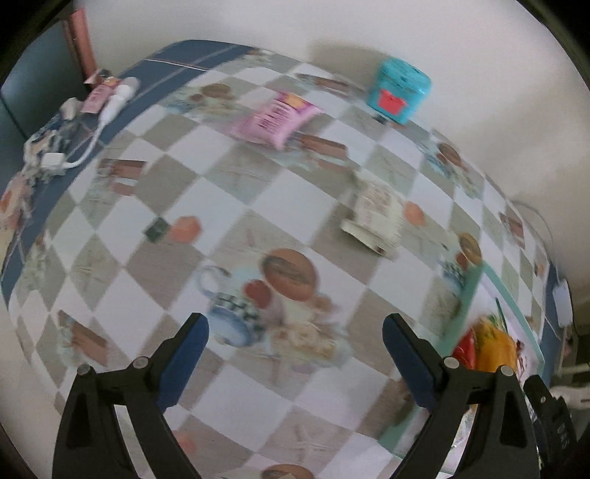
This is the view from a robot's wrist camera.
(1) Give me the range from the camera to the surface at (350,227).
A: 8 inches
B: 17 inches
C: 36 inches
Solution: A
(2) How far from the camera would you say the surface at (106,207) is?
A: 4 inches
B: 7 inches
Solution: B
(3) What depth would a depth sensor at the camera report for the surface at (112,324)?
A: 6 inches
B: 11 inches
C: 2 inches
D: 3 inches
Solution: A
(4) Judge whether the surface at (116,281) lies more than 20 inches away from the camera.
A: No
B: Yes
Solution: A
